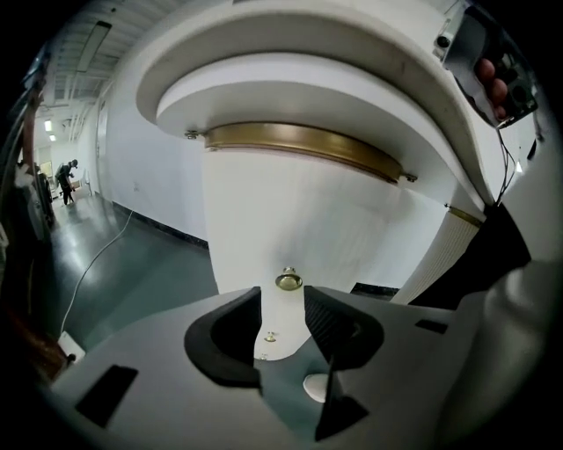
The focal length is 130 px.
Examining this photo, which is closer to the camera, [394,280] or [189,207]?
[394,280]

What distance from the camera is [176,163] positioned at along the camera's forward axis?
0.729 meters

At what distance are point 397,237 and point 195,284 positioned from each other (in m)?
1.142

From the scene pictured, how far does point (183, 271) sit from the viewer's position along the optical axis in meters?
0.730

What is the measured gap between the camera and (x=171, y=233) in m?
0.992

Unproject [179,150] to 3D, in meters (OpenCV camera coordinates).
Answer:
(-0.689, -0.486, 0.691)

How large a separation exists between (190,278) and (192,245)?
331 millimetres

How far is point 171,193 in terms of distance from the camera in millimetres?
834

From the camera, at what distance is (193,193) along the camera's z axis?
791mm

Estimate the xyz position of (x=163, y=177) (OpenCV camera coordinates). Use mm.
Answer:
(-923, -359, 797)

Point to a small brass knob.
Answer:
[288, 279]

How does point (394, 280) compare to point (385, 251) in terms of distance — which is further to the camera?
point (394, 280)

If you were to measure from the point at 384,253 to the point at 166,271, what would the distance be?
1312mm

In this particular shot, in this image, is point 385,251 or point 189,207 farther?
point 189,207

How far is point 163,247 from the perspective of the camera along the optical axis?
85.2 cm

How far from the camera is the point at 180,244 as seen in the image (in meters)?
0.925

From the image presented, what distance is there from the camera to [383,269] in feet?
2.039

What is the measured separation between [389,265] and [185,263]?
50.92 inches
